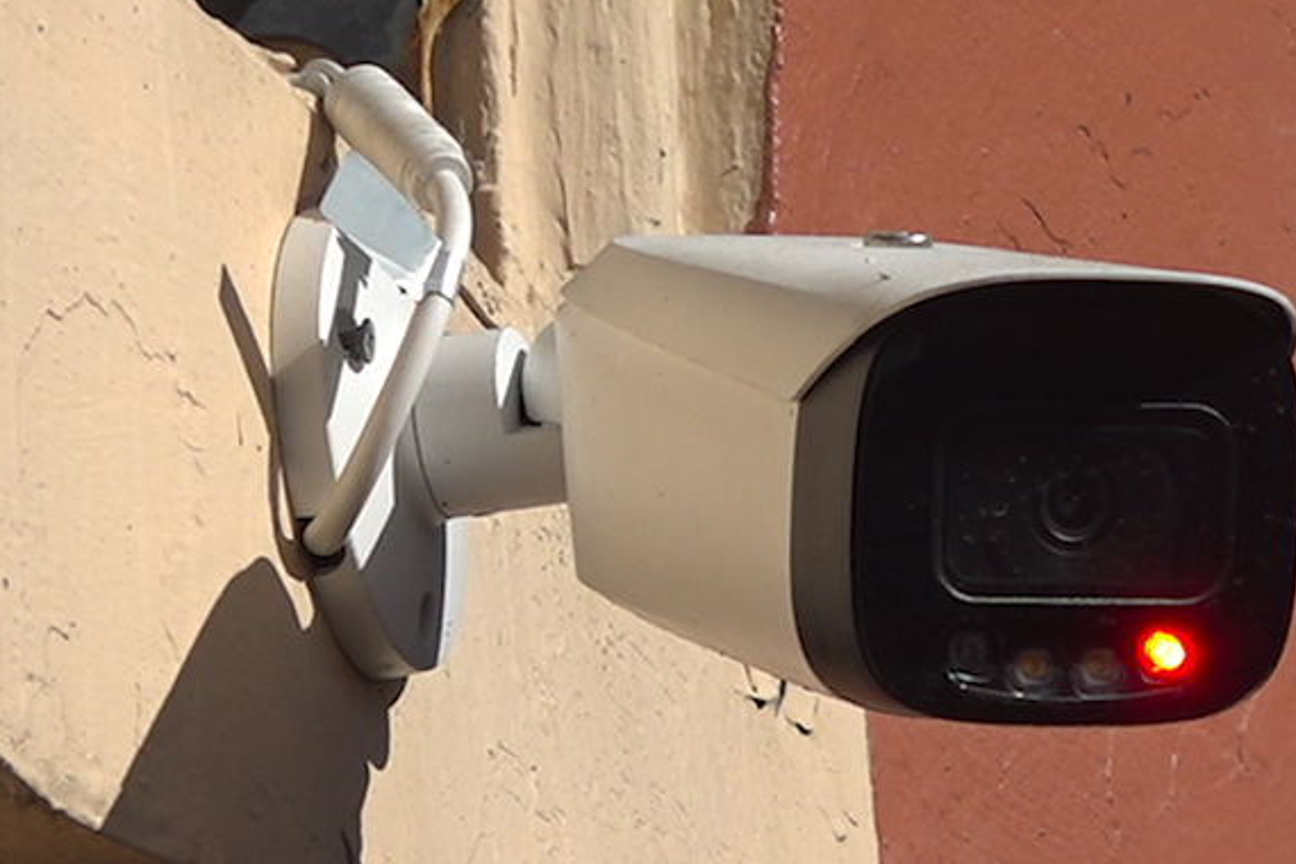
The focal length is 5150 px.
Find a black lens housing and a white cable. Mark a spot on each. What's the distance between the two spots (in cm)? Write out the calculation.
Black lens housing: at (1053, 501), depth ≈ 81.6 cm
White cable: at (451, 223), depth ≈ 91.8 cm
Offset across the image ≈ 11.6 cm
Depth offset = 91.8 - 81.6 = 10.2 cm
Straight-line distance = √(offset across the image² + depth offset²) = √(11.6² + 10.2²) = 15.4 cm
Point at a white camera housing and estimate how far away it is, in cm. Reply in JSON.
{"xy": [796, 446], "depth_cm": 80.7}
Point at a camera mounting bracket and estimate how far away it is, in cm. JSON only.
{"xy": [337, 401], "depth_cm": 91.5}
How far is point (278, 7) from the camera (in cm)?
99.8
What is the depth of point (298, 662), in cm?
90.5
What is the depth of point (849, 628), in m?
0.803
